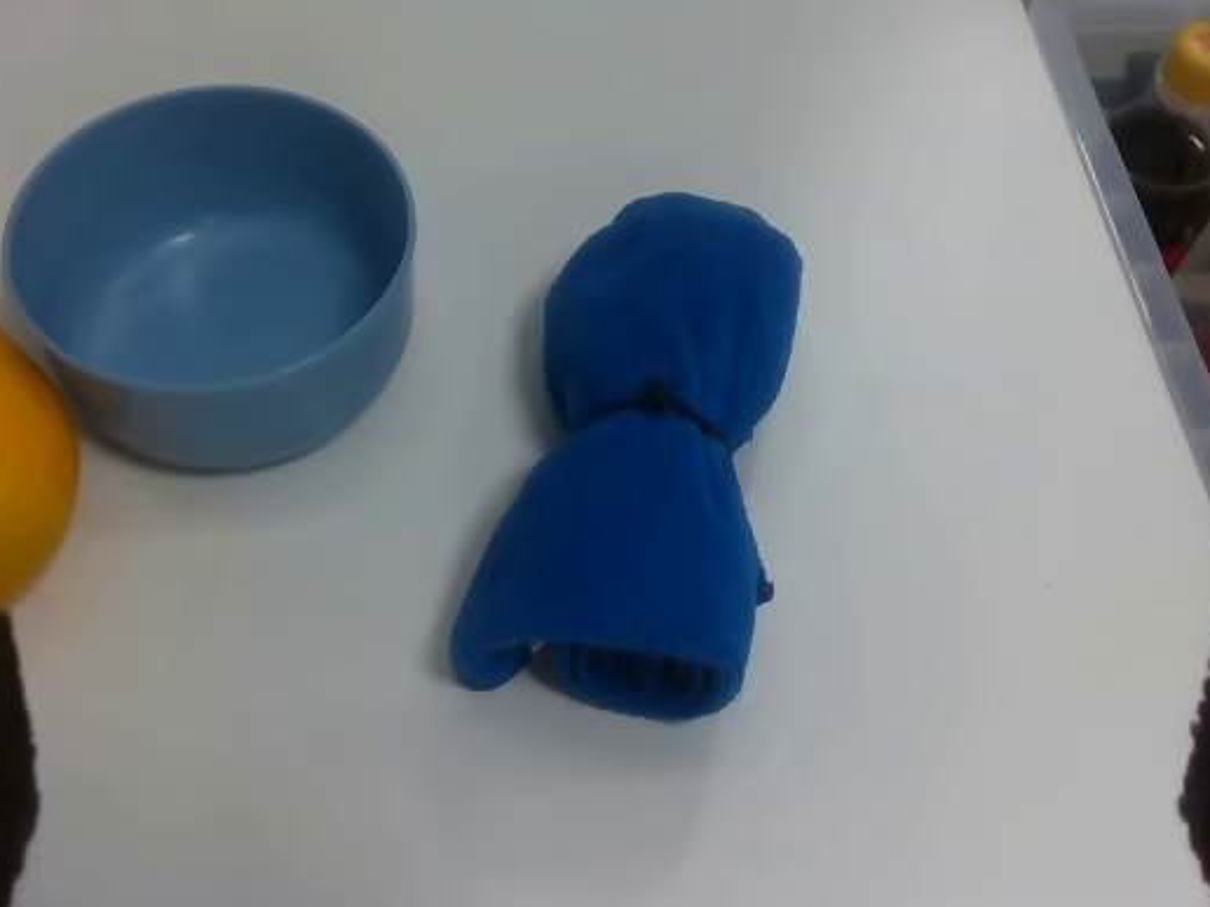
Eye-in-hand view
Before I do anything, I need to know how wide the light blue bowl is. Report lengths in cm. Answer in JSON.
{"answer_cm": 10.9}
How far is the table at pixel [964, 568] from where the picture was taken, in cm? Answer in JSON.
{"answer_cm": 42.2}
